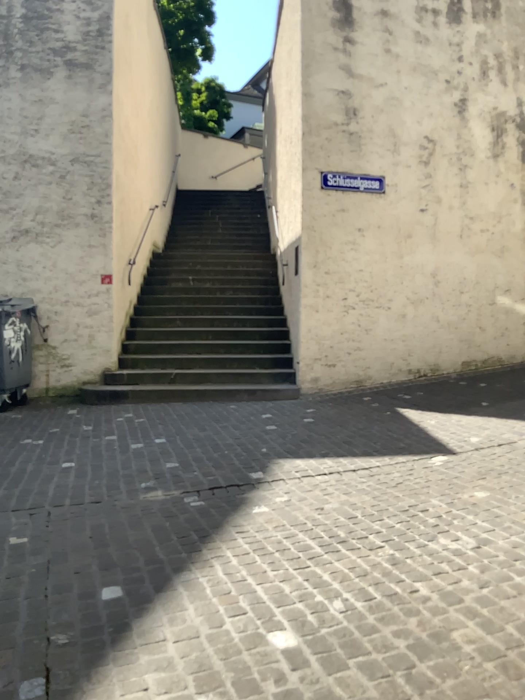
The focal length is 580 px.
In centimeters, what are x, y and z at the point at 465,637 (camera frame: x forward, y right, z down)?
(209, 73, 105)

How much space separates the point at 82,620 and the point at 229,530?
3.52 ft

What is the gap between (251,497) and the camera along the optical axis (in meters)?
3.76

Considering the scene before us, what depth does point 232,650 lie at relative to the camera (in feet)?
6.63

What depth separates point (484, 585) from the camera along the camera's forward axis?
8.00 feet

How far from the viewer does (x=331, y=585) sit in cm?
249

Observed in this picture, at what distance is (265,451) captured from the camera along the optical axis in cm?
497

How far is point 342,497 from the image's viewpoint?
3658 millimetres

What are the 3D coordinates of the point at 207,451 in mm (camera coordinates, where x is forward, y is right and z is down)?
(4988, -481, 890)

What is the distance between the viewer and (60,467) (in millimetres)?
4574

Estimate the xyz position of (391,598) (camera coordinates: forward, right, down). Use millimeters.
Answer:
(2361, 520, 1024)

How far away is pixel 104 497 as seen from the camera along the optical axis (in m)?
3.81

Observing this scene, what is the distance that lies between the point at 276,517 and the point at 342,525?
0.41 metres

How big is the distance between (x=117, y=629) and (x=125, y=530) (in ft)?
3.50

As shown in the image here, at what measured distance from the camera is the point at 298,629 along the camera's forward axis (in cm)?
216
